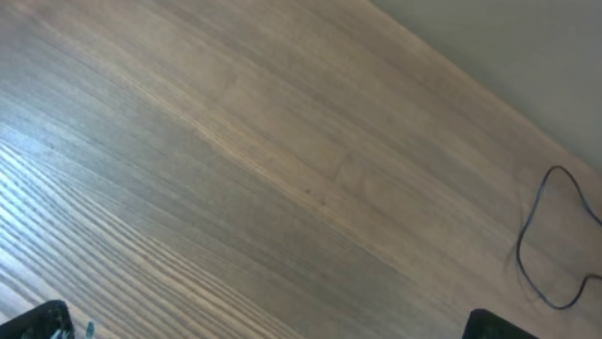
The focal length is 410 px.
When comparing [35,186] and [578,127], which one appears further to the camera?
[578,127]

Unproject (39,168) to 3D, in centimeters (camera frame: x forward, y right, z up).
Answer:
(35.7, -23.9, 0.1)

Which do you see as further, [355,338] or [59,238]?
[355,338]

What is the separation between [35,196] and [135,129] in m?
0.11

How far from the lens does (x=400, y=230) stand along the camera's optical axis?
50.4 cm

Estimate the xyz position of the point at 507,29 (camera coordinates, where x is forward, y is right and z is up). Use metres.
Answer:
(0.639, 0.310, 0.209)

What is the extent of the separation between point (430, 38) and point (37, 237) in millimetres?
622

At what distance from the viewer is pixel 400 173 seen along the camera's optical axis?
0.54 meters

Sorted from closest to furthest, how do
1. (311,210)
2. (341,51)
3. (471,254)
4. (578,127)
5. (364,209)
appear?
(311,210)
(364,209)
(471,254)
(341,51)
(578,127)

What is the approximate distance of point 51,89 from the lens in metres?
0.39

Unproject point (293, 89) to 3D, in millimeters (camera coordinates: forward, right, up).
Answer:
(525, -10, 101)

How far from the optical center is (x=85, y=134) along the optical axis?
1.272 feet

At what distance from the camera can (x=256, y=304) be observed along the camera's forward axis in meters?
0.39

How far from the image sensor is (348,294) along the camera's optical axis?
43.9 centimetres

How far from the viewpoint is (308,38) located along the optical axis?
1.884 feet

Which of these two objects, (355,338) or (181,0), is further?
(181,0)

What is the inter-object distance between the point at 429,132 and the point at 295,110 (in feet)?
0.69

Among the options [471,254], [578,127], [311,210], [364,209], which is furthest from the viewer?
[578,127]

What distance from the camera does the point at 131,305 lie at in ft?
1.13

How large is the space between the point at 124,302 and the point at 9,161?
0.16 metres

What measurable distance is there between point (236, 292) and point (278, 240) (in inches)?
2.80

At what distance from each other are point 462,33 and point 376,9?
14.1 cm

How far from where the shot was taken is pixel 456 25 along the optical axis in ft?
2.18
